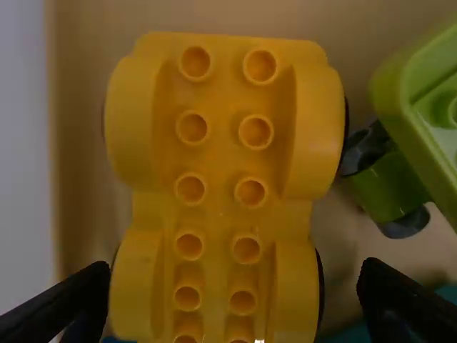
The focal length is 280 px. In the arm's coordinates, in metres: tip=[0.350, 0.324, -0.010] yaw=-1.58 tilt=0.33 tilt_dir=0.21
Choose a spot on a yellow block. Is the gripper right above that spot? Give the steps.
Yellow block: pixel (224, 125)
Where the gripper would land: (236, 275)
Error right in the image ≈ -0.001 m
Error up in the image ≈ 0.050 m
Image right, in the arm's axes = (cos(yaw), sin(yaw)) = (cos(-1.58), sin(-1.58)) = (-0.009, -1.000)
Image up, in the arm's axes = (-sin(yaw), cos(yaw)) = (1.000, -0.009)
Move = error right × image right + error up × image up = -0.001 × (-0.009, -1.000) + 0.050 × (1.000, -0.009) = (0.050, 0.001) m
Target = tip + move = (0.350, 0.324) + (0.050, 0.001) = (0.400, 0.325) m
Distance to move = √(0.050² + 0.001²) = 0.050 m
Lined up (within 0.02 m)? 0.050 ≥ 0.02, so no
